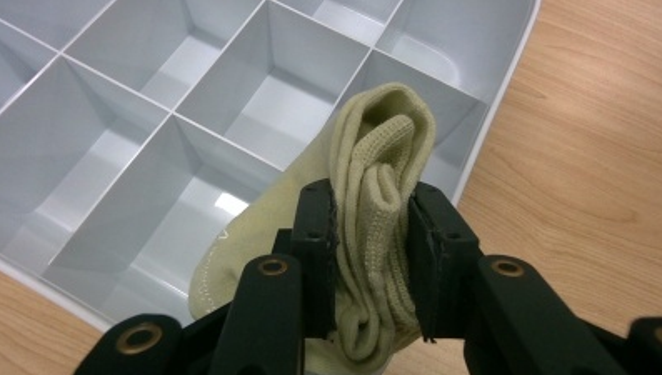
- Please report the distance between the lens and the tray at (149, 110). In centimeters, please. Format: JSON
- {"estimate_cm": 17.6}
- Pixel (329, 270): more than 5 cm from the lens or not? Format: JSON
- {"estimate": true}
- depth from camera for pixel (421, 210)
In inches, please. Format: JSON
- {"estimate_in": 3.5}
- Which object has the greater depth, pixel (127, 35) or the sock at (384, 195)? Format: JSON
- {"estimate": "pixel (127, 35)"}
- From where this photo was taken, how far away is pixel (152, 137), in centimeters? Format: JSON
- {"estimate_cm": 15.3}
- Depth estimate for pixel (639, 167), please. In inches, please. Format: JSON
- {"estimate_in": 9.2}
